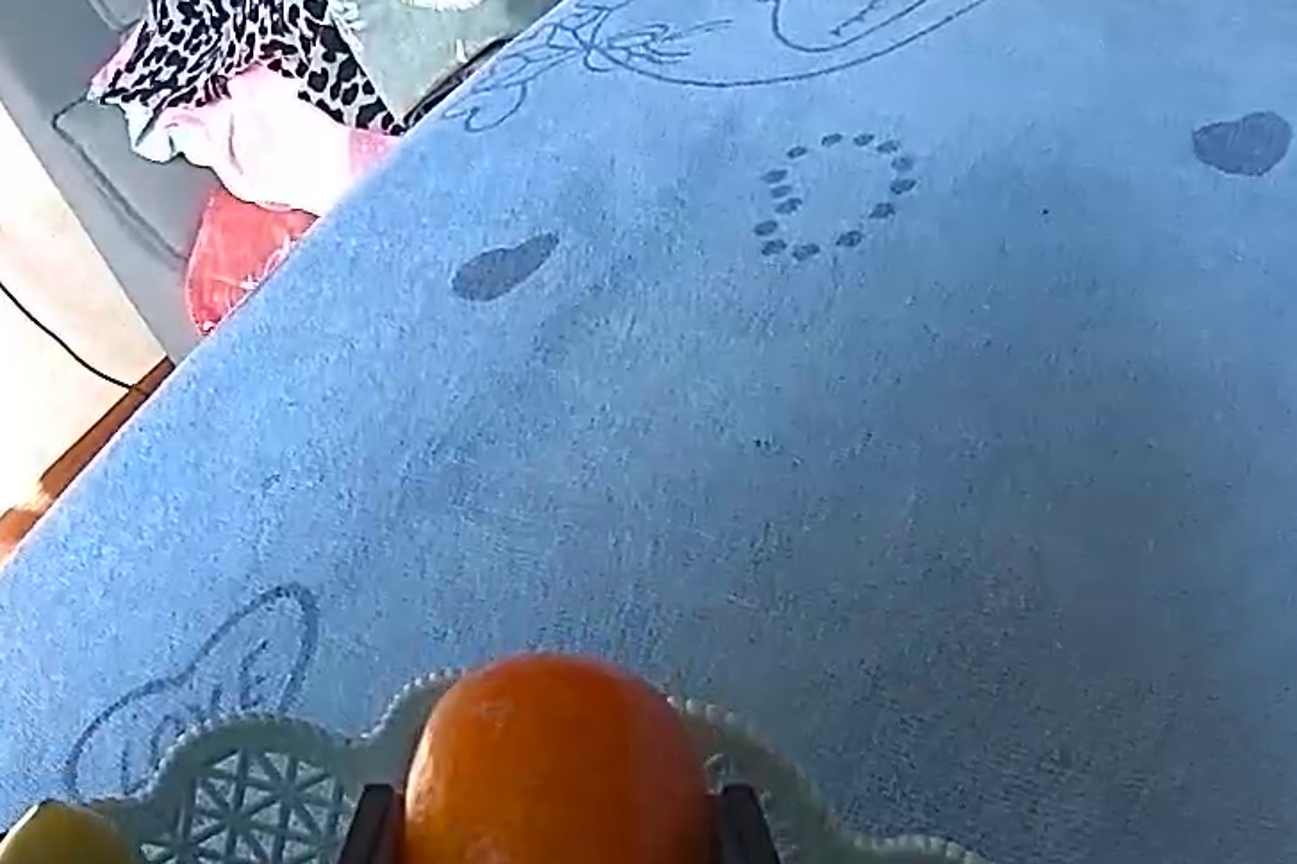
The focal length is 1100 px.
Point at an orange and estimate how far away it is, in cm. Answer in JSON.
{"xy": [555, 805], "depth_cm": 10.3}
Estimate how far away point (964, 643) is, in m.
0.202
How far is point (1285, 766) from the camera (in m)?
0.159
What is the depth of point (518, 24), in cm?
89.0
